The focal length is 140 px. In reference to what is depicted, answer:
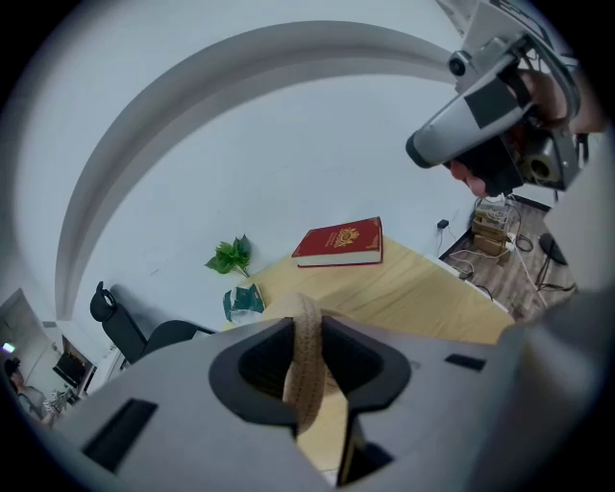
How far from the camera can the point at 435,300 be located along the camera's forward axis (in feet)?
0.715

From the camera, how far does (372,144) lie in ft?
1.686

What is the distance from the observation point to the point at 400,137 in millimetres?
522

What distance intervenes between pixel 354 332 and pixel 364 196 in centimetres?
62.8

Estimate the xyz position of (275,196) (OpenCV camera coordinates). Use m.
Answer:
(-0.121, -0.188, 0.519)

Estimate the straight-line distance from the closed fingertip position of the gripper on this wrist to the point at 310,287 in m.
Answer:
0.303

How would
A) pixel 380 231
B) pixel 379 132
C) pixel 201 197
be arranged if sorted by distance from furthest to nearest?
pixel 379 132, pixel 201 197, pixel 380 231

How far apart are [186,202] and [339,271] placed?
23.45 inches

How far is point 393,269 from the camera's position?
327mm

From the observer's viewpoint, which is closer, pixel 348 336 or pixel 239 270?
pixel 348 336

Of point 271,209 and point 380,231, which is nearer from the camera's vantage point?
point 380,231

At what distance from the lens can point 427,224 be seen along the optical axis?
77.3cm

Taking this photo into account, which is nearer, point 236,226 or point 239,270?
point 236,226

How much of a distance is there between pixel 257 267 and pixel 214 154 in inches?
18.76

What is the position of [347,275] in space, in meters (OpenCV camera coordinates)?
(0.108, 0.078, 0.383)

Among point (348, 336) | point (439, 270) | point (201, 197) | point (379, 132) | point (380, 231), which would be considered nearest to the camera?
point (348, 336)

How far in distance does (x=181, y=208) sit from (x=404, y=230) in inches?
42.34

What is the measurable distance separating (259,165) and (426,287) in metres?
0.599

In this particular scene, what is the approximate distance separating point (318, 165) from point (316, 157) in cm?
3.3

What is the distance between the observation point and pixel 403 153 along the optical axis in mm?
556

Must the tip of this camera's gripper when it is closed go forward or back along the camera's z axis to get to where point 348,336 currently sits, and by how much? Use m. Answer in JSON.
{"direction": "back", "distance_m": 0.030}

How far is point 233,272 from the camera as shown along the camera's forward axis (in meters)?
0.597

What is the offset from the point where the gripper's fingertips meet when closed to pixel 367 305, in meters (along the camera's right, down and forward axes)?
(0.121, 0.073, 0.177)

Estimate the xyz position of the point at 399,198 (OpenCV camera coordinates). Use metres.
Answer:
(0.466, -0.246, 0.648)

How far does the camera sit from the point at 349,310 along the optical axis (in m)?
0.296

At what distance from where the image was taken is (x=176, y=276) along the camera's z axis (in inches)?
21.03

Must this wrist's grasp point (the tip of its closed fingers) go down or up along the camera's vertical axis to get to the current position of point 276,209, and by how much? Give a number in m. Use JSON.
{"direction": "up", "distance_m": 0.198}
